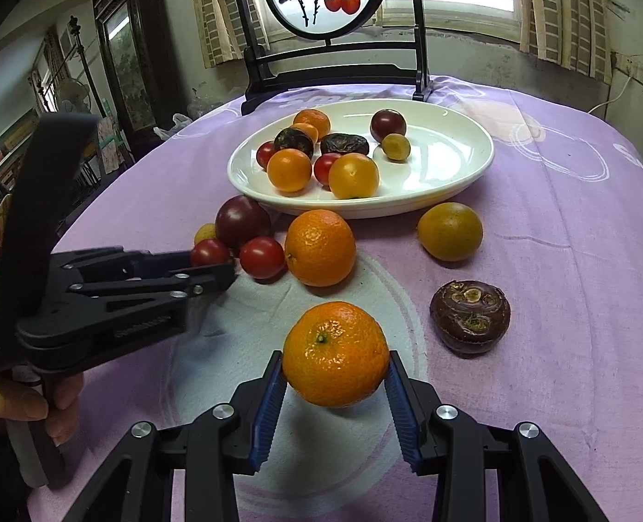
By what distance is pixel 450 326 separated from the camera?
12.0cm

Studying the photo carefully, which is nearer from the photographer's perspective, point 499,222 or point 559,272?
point 559,272

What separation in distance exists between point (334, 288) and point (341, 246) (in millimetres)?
29

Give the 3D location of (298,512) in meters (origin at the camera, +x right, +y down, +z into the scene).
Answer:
(-0.012, 0.109, 0.088)

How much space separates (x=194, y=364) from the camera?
0.492ft

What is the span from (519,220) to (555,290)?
7.0 cm

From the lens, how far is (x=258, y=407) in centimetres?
7.8

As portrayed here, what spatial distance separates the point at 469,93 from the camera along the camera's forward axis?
39.8 centimetres

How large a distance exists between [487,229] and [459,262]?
45mm

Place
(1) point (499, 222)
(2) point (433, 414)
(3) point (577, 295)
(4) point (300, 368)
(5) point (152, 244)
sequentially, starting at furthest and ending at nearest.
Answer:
(5) point (152, 244) → (1) point (499, 222) → (3) point (577, 295) → (4) point (300, 368) → (2) point (433, 414)

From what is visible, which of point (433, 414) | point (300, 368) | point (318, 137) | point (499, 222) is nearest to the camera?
point (433, 414)

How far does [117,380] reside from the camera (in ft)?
0.489

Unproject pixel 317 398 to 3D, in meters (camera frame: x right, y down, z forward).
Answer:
(-0.002, 0.050, 0.096)

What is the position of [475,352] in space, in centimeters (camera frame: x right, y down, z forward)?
(7.4, 4.3, 11.7)

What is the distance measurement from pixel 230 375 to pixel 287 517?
0.082 meters

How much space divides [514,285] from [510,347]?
0.045 m

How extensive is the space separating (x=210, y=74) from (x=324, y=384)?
164.0cm

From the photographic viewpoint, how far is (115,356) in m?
0.089

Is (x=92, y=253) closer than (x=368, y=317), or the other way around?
(x=368, y=317)

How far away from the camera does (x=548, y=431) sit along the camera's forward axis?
8.5 centimetres

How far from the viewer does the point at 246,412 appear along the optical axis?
0.251 feet

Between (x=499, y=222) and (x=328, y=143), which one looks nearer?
(x=499, y=222)

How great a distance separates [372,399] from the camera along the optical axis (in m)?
0.122
